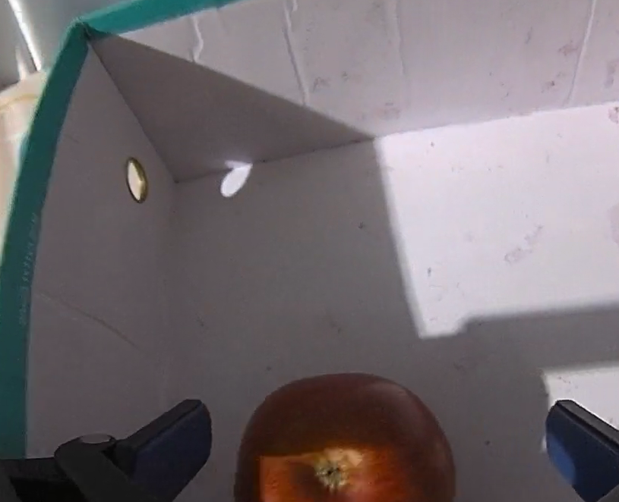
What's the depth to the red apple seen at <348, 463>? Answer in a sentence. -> Along the camera's viewing axis, the red apple seen at <348, 463> is 147 millimeters out.
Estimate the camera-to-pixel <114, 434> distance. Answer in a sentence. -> Pixel <114, 434> lies at roughly 172 millimeters from the camera.
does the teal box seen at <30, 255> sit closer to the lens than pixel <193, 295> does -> Yes
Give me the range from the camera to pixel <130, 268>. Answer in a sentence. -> Pixel <130, 268> is at a depth of 217 millimeters.
